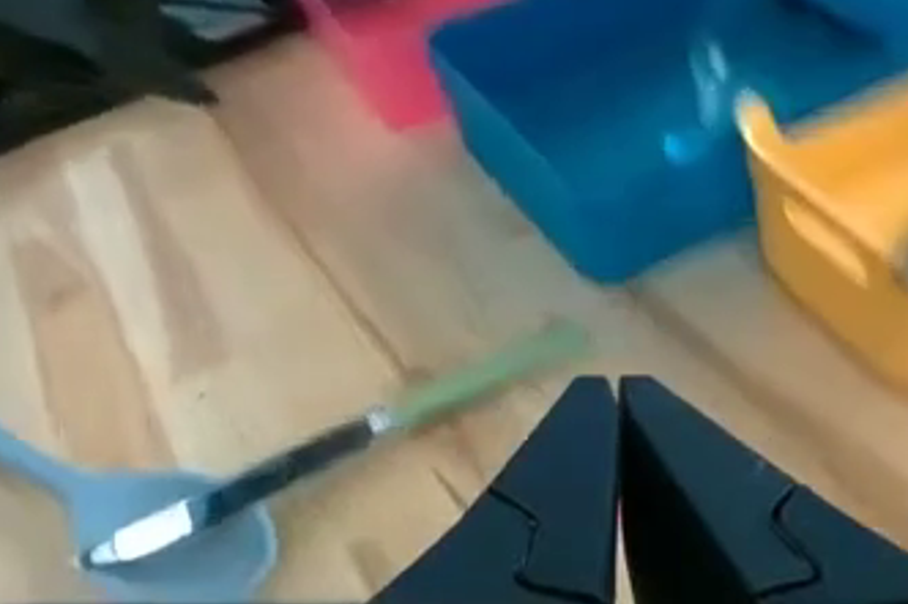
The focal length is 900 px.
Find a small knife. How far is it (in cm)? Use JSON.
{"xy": [553, 345], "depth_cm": 39.3}
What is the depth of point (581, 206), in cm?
38.3
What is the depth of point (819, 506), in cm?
7.1
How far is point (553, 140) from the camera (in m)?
0.515
